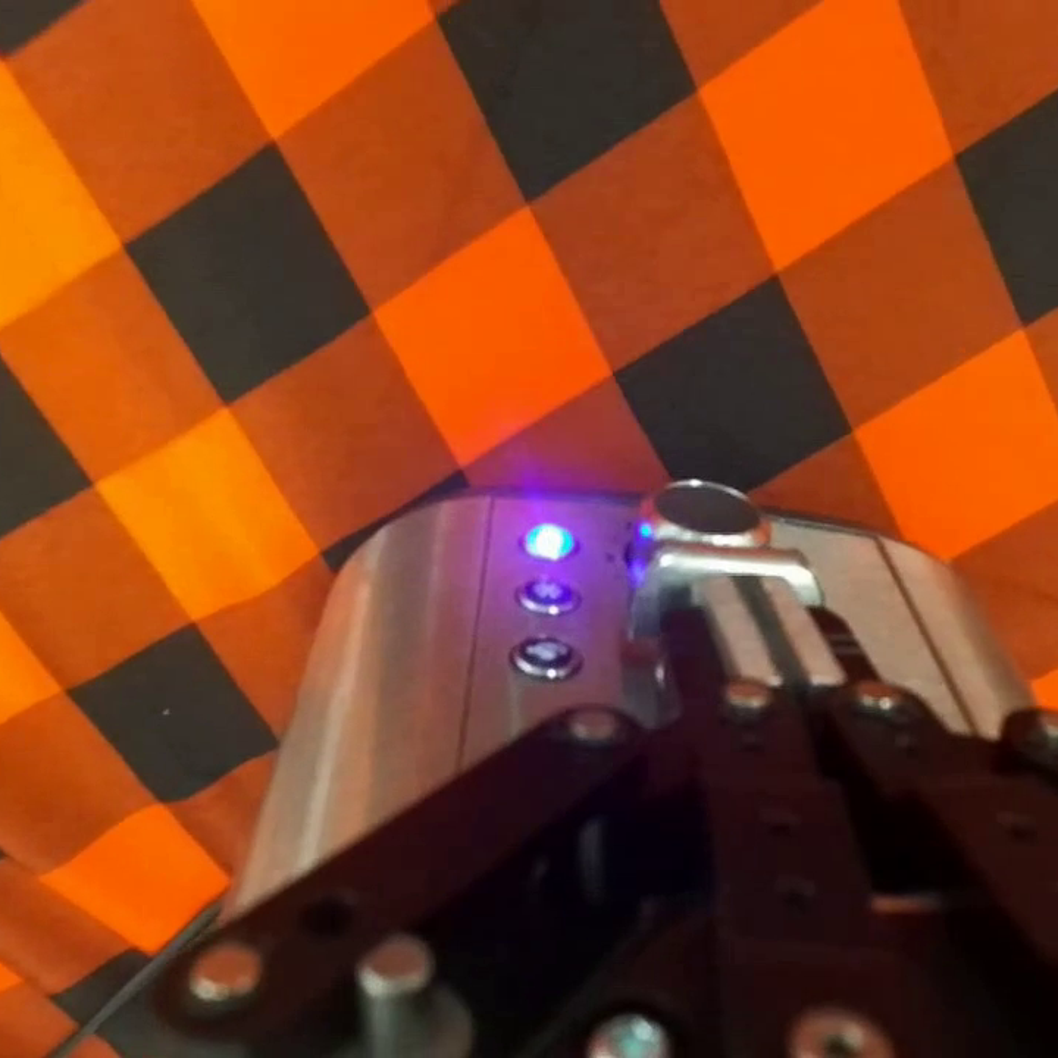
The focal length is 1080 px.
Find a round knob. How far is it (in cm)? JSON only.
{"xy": [695, 512], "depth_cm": 18.9}
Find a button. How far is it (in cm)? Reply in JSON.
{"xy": [545, 659], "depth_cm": 18.3}
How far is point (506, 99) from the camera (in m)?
0.22
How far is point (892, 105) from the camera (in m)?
0.22
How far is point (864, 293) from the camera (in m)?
0.23
